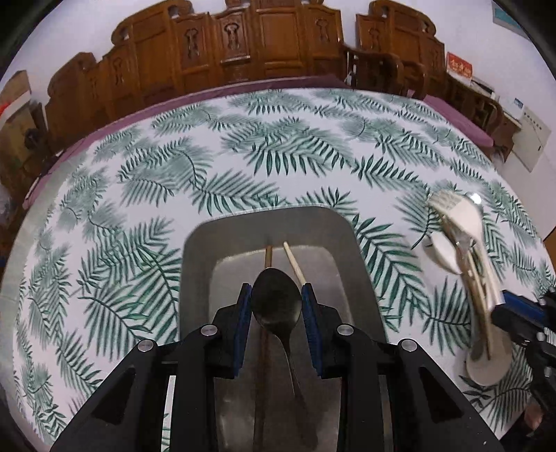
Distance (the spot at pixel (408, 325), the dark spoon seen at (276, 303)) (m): 0.125
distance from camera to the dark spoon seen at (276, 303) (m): 0.126
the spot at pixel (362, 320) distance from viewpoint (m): 0.140
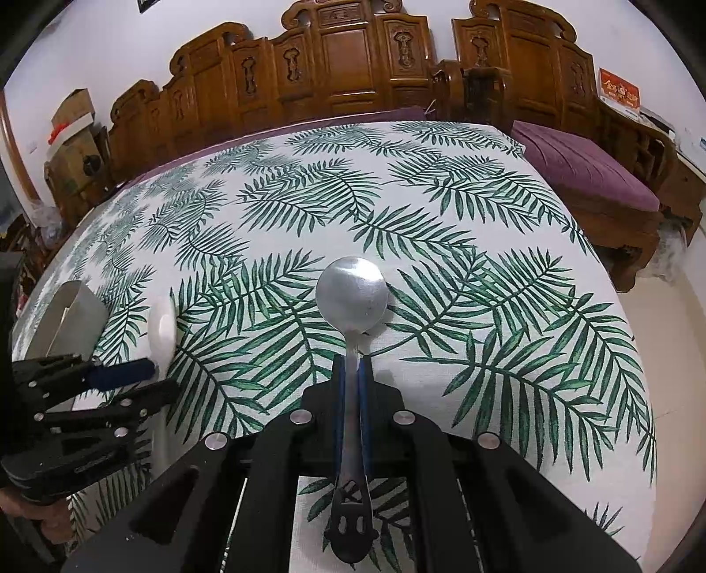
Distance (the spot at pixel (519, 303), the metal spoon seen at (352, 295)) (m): 0.117
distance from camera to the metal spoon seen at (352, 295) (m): 0.166
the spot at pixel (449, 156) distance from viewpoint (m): 0.325
